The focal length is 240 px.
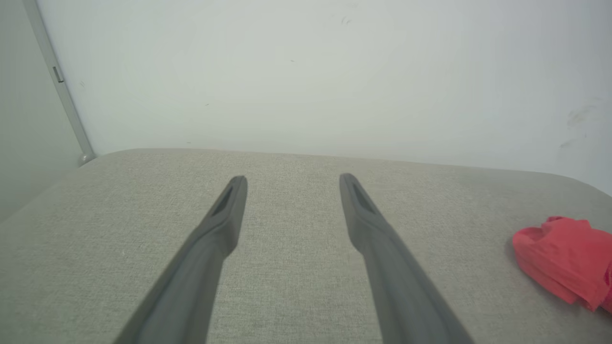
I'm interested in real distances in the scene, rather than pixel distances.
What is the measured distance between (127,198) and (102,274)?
0.125 m

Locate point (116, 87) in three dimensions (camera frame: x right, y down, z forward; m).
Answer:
(-0.460, -0.190, 0.560)

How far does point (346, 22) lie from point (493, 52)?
1.199ft

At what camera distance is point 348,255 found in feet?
0.859

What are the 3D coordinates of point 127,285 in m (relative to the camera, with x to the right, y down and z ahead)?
(-0.168, 0.115, 0.216)

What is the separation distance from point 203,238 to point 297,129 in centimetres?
56.5

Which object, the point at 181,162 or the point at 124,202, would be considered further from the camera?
the point at 181,162

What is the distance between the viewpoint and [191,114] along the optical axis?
23.55 inches

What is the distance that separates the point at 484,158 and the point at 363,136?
384mm

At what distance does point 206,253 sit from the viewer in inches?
2.69

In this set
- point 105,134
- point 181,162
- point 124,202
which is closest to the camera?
point 124,202

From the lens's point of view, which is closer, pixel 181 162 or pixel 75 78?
pixel 181 162

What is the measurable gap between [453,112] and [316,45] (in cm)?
40.2

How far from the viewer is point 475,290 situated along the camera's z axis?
23.8 centimetres

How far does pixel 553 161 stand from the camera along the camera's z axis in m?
0.701

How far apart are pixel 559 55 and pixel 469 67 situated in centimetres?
24.3

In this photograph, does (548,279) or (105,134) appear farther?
(105,134)

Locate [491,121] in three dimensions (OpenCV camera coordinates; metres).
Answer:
(0.513, -0.119, 0.628)

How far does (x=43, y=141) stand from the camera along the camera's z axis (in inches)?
19.82

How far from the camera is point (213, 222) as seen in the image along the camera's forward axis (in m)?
0.077

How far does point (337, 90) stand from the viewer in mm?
577

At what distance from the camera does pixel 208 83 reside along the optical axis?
562 mm

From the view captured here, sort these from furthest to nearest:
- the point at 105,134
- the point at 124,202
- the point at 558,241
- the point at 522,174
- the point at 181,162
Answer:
the point at 105,134
the point at 522,174
the point at 181,162
the point at 124,202
the point at 558,241
